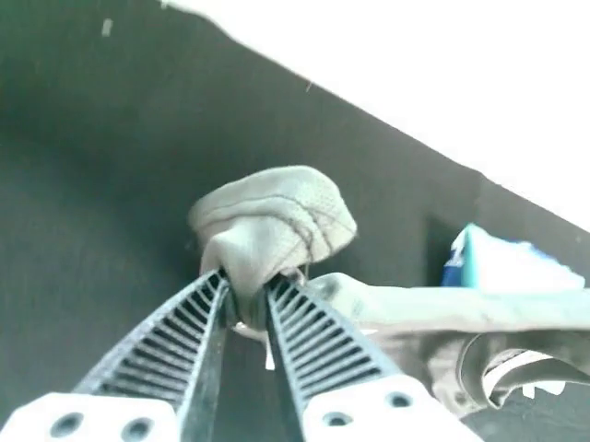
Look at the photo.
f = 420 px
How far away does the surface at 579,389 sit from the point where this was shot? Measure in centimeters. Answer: Around 34.8 cm.
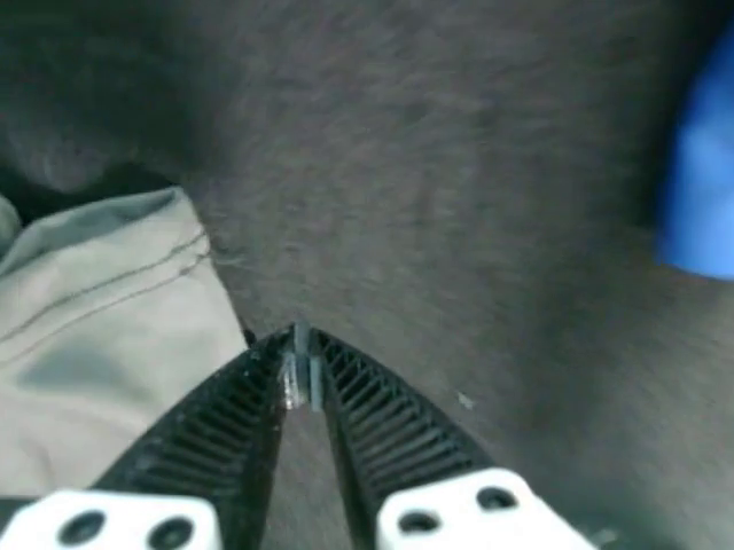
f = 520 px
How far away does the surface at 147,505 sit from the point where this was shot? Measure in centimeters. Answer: Around 7.3 cm.
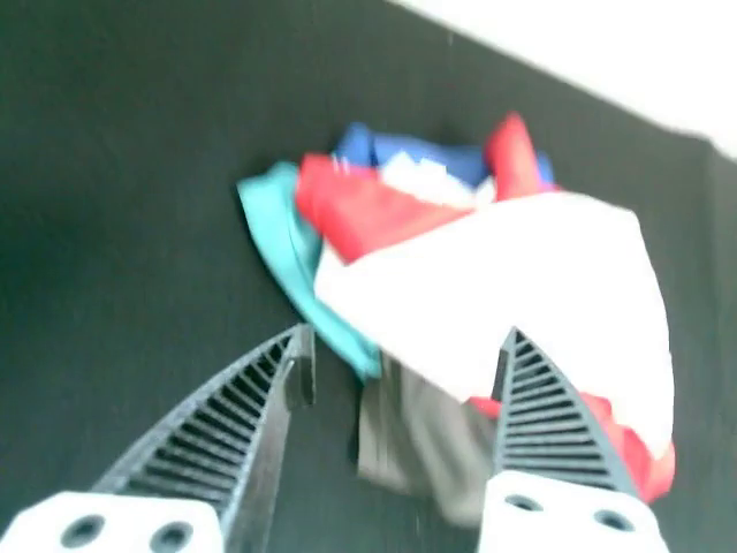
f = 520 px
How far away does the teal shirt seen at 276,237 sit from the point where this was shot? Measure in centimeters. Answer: Around 35.9 cm.
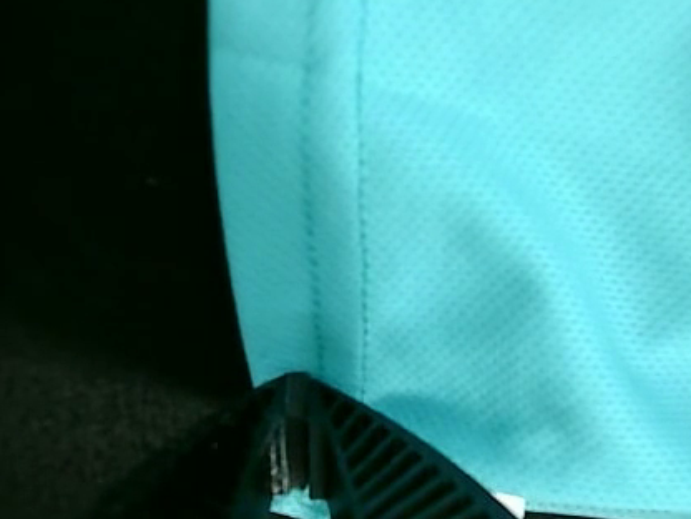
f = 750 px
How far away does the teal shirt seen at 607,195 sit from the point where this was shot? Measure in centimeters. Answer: Around 13.2 cm.
